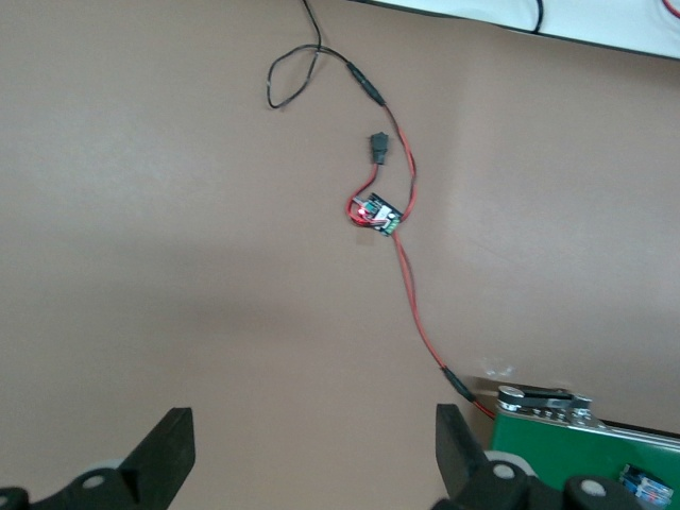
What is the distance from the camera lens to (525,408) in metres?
0.49

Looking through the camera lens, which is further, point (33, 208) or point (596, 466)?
point (33, 208)

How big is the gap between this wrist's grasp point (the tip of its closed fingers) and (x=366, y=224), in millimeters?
380

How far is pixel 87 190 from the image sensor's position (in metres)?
0.53

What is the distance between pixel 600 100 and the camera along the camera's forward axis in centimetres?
51.4

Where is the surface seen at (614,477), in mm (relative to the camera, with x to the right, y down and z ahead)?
(316, 254, 475)

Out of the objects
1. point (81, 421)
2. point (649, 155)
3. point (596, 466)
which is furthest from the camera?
point (81, 421)

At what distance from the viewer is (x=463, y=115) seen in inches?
20.42

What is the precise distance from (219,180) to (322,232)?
0.15 m

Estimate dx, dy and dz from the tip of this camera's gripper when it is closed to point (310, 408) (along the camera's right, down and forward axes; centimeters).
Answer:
(-3.3, 13.7, 38.5)

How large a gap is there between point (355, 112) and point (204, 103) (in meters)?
0.19

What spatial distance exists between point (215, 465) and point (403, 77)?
0.57m

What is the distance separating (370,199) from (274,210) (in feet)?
0.41

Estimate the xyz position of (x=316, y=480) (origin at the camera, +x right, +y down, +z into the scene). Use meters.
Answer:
(-0.037, 0.301, 0.556)

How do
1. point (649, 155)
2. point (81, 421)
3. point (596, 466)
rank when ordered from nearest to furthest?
point (596, 466) → point (649, 155) → point (81, 421)

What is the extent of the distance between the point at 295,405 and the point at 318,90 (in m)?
0.41

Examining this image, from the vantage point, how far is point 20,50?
20.57 inches

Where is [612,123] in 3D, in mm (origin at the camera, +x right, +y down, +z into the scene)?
(340, -172, 515)

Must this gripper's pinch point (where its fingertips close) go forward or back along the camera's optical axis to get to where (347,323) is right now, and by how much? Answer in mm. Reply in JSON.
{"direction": "forward", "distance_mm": 377}

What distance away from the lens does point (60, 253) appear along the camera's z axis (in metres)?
0.54

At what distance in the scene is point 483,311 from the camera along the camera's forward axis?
0.54m

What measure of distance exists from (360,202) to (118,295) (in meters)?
0.34

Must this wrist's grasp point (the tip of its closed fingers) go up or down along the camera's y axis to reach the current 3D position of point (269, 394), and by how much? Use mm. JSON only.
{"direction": "down", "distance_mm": 118}

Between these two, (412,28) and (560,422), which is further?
(412,28)

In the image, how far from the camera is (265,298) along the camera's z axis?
1.774ft

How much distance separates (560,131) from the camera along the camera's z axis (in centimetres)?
51.8
